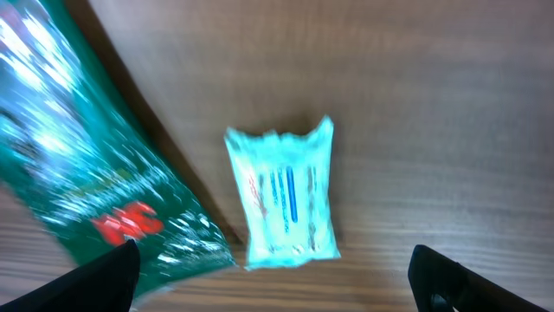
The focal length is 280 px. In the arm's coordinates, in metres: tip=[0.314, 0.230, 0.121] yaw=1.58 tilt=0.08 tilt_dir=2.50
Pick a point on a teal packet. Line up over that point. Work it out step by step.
Teal packet: pixel (280, 163)
Spot straight below the gripper: (267, 147)
Gap right in the image ≈ 0.009 m
Gap up in the image ≈ -0.009 m
Image right, in the arm's axes = (cos(yaw), sin(yaw)) = (cos(1.58), sin(1.58)) = (-0.009, 1.000)
Image up, in the arm's axes = (-sin(yaw), cos(yaw)) = (-1.000, -0.009)
Move = gap right × image right + gap up × image up = 0.009 × (-0.009, 1.000) + (-0.009) × (-1.000, -0.009) = (0.009, 0.009) m
Target = tip + move = (0.314, 0.230) + (0.009, 0.009) = (0.323, 0.239) m
Length of the move = √(0.009² + 0.009²) = 0.013 m
Lined up to begin with (within 0.02 m)? 0.013 < 0.02, so yes
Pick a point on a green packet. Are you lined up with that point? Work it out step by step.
Green packet: pixel (97, 185)
Spot straight below the gripper: (267, 147)
Gap right in the image ≈ -0.131 m
Gap up in the image ≈ -0.033 m
Image right, in the arm's axes = (cos(yaw), sin(yaw)) = (cos(1.58), sin(1.58)) = (-0.009, 1.000)
Image up, in the arm's axes = (-sin(yaw), cos(yaw)) = (-1.000, -0.009)
Move = gap right × image right + gap up × image up = -0.131 × (-0.009, 1.000) + (-0.033) × (-1.000, -0.009) = (0.034, -0.131) m
Target = tip + move = (0.314, 0.230) + (0.034, -0.131) = (0.348, 0.099) m
Length of the move = √(0.034² + (-0.131)²) = 0.135 m
Lined up (within 0.02 m)? 0.135 ≥ 0.02, so no
